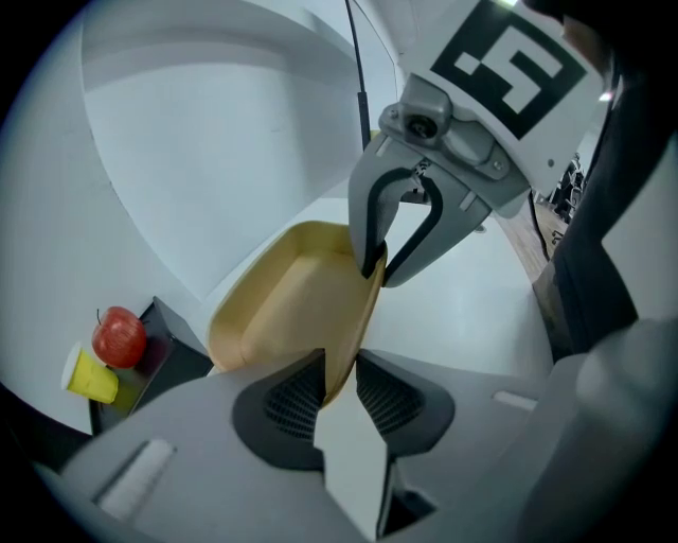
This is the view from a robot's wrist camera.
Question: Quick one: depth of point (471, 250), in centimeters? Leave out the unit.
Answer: 27.4

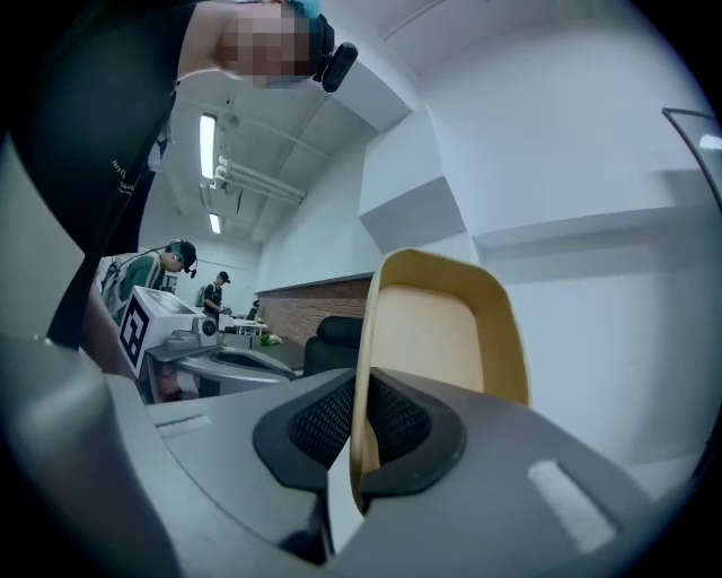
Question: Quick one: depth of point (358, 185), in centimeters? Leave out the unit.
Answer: 118.2

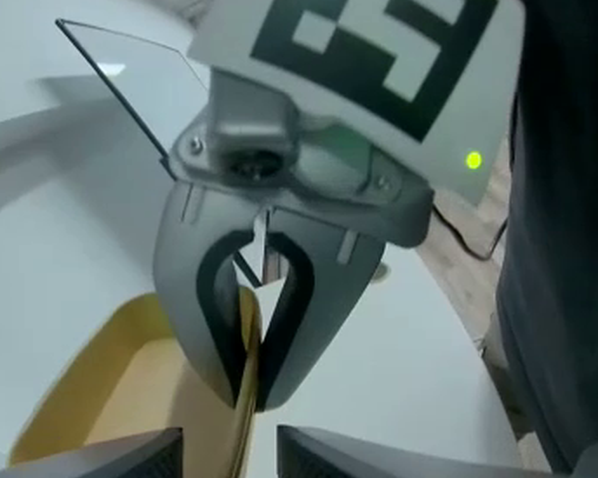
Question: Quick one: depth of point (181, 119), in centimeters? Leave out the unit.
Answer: 102.4

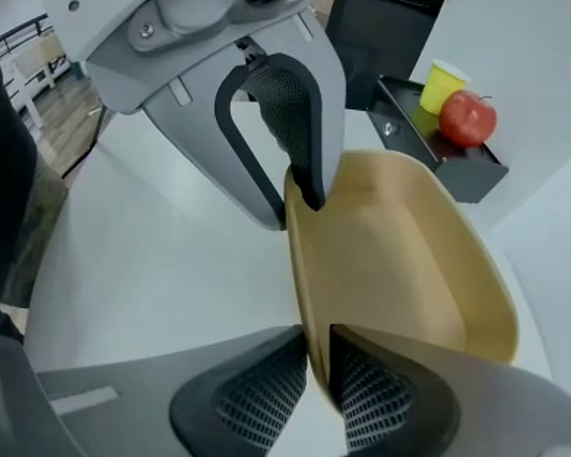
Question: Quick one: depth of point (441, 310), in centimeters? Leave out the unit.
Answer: 13.2

